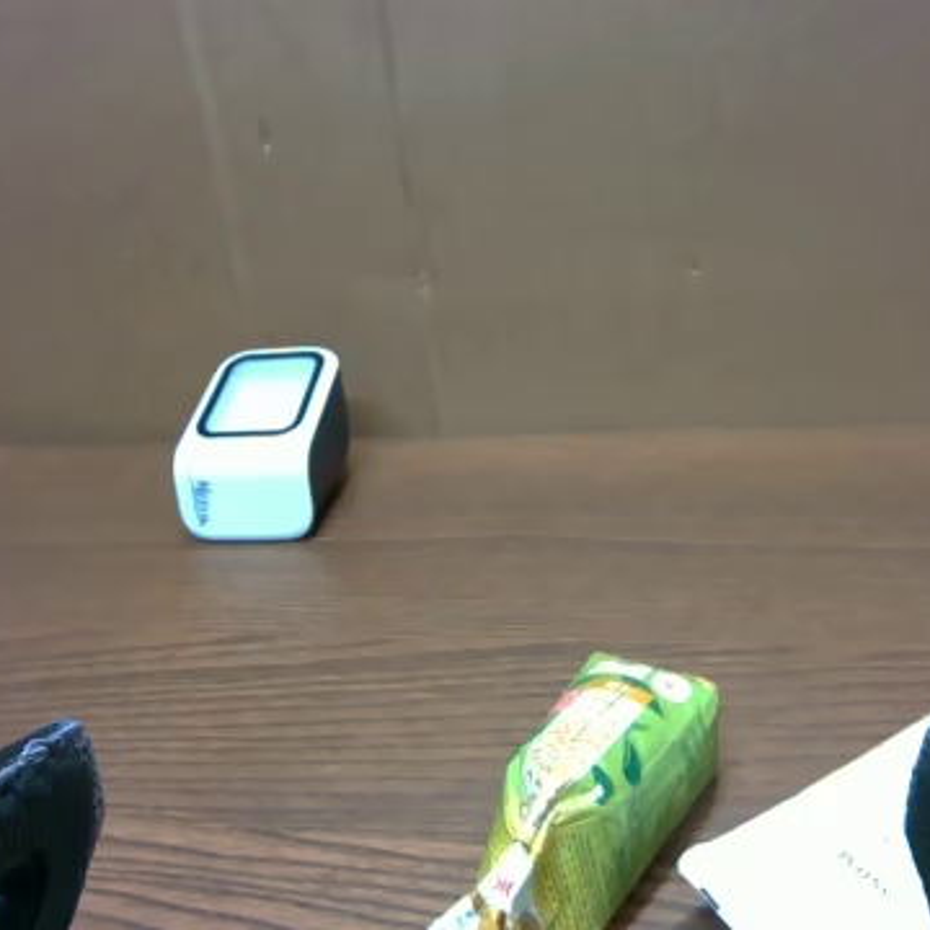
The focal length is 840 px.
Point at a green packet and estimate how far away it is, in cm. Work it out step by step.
Pixel: (608, 781)
Edge pixels: (508, 760), (651, 862)
Apparent size = sqrt((651 - 508)^2 + (862 - 760)^2) = 176 px
Actual size ≈ 5.8 cm
Distance from the camera = focal length * actual size / apparent size = 840 * 5.8 / 176 = 27.7 cm
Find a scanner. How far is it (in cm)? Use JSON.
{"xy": [262, 448], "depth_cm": 51.2}
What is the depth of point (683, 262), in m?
0.567
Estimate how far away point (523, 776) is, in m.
0.268
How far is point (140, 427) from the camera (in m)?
0.699
